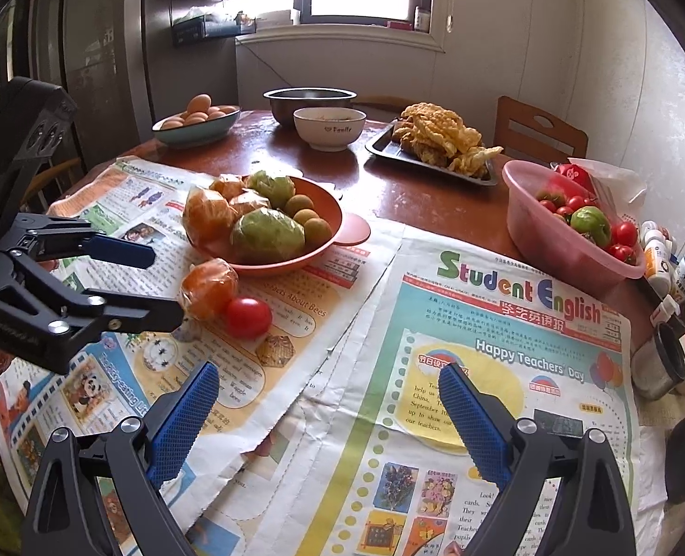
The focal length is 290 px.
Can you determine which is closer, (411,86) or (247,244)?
(247,244)

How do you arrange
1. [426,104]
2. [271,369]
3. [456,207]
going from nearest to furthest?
[271,369], [456,207], [426,104]

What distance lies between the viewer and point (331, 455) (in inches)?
5.08

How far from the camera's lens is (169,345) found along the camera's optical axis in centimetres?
16.4

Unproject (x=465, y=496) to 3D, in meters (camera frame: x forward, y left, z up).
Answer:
(0.111, -0.069, -0.117)

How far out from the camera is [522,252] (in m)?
0.263

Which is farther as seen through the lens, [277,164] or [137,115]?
[137,115]

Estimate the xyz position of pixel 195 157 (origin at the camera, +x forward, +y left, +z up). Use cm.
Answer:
(40.4, 24.2, 20.5)

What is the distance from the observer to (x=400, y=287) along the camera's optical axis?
21.8 centimetres

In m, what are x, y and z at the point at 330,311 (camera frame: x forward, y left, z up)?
(0.197, 0.008, -0.023)

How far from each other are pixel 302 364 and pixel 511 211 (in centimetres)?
27.2

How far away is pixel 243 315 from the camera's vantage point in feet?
0.533

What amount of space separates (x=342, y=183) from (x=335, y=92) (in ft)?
1.232

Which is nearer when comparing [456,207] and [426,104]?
[456,207]

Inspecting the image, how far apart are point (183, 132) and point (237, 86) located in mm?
947

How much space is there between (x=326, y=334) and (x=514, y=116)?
3.616 ft

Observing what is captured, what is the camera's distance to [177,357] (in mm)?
159

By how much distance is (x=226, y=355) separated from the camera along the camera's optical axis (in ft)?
0.543

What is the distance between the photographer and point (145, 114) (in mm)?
650

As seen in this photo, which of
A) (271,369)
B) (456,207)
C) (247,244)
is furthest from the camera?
(456,207)

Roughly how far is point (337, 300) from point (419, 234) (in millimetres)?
113

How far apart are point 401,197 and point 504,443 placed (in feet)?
0.994

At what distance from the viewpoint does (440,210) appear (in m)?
0.315
